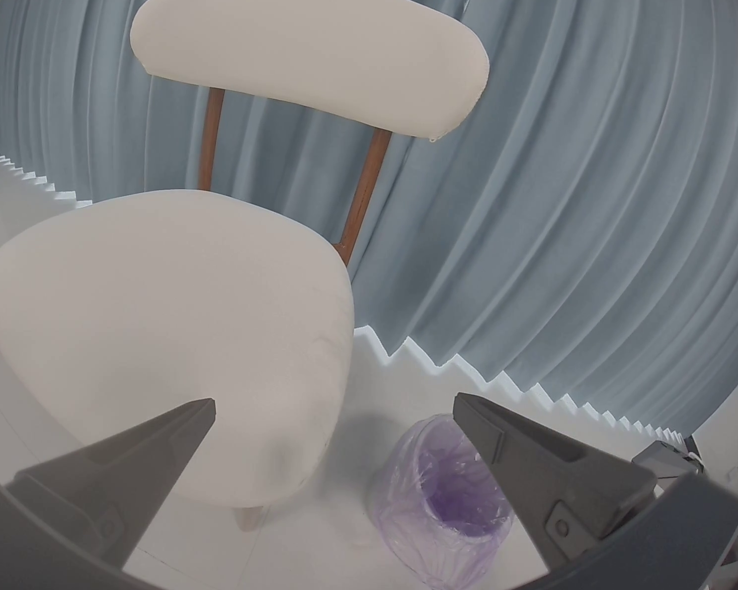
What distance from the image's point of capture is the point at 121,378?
0.12 meters

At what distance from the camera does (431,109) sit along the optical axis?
0.24 metres

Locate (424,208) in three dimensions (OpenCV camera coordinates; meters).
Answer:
(0.150, -0.226, 0.659)

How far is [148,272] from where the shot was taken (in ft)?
0.61

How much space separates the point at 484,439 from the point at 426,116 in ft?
1.01

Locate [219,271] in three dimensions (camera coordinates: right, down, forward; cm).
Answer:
(-14.9, -2.2, 22.9)

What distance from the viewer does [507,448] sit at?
0.07 meters

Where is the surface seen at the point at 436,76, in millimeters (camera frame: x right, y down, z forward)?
(82, -234, 223)

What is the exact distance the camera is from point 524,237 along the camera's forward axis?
24.37 inches

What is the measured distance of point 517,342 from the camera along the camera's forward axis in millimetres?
806

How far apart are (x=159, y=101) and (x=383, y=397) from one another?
111.8cm

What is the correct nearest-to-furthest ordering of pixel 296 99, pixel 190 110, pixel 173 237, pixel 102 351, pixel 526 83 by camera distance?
1. pixel 102 351
2. pixel 173 237
3. pixel 296 99
4. pixel 526 83
5. pixel 190 110

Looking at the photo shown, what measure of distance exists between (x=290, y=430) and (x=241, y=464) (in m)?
0.04

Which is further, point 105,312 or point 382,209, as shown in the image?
point 382,209

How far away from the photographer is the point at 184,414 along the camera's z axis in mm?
67

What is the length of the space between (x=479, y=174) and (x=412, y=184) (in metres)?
0.16

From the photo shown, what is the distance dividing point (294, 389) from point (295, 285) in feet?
0.39

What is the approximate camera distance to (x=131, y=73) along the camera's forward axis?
41.3 cm

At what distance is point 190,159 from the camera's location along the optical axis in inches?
22.81

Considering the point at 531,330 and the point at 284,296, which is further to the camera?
the point at 531,330

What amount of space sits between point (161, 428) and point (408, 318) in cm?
72.3

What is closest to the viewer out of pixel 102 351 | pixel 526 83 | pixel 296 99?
pixel 102 351

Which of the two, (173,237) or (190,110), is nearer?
(173,237)
